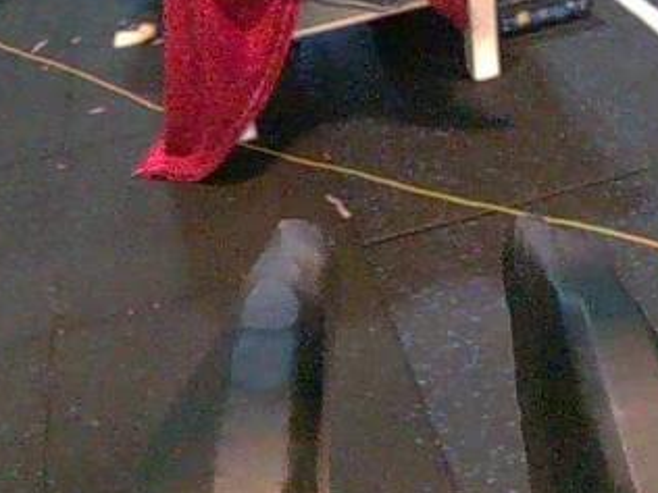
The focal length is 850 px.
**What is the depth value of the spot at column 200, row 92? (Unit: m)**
About 1.162 m.

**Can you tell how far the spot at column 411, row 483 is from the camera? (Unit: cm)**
About 90.9 cm.

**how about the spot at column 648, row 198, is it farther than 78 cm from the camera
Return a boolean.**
True

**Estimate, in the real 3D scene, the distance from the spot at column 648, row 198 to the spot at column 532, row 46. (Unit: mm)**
About 414 mm.

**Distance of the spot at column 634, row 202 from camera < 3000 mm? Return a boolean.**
True

